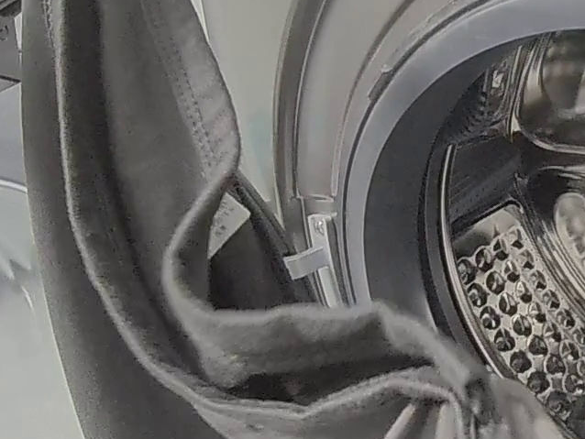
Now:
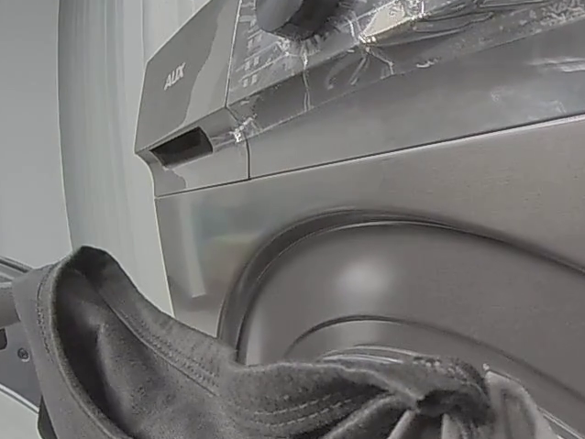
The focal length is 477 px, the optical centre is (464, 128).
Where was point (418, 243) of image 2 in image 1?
out of view
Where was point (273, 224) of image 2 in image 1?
out of view
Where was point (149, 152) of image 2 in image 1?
out of view
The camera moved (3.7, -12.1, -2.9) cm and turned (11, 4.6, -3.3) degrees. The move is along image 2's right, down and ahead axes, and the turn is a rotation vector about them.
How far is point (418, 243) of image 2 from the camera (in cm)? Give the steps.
Same point in image 1: out of view, so can't triangulate
Depth by eye ≈ 17.5 cm
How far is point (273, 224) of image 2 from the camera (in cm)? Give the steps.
Same point in image 1: out of view, so can't triangulate
Depth by eye ≈ 23.3 cm
